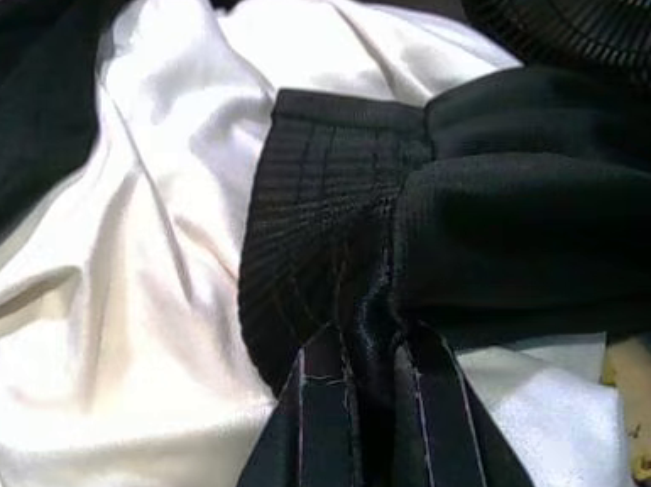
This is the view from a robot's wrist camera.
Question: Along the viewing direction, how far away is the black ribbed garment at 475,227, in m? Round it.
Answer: About 0.11 m

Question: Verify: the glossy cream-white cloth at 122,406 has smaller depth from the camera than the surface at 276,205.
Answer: Yep

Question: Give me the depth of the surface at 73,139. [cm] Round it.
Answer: About 17 cm

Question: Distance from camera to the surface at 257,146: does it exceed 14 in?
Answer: Nope

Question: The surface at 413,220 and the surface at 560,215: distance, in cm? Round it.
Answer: About 3 cm

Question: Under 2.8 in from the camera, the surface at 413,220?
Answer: Nope

